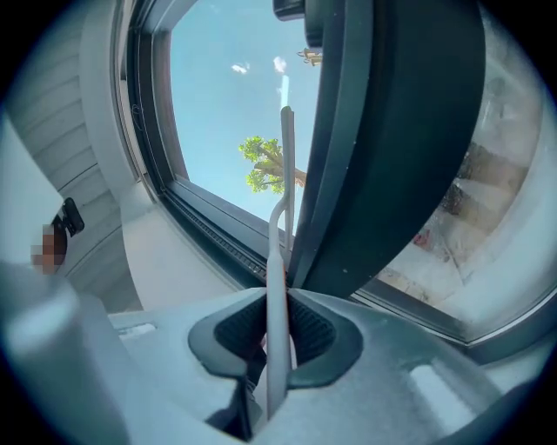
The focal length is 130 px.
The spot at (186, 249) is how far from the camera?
roughly 34.6 cm
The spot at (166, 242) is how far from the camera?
roughly 35.6 cm
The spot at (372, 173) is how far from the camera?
roughly 7.7 cm
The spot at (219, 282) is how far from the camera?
roughly 28.7 cm
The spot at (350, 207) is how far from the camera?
roughly 9.8 cm
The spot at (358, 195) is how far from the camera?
roughly 9.0 cm
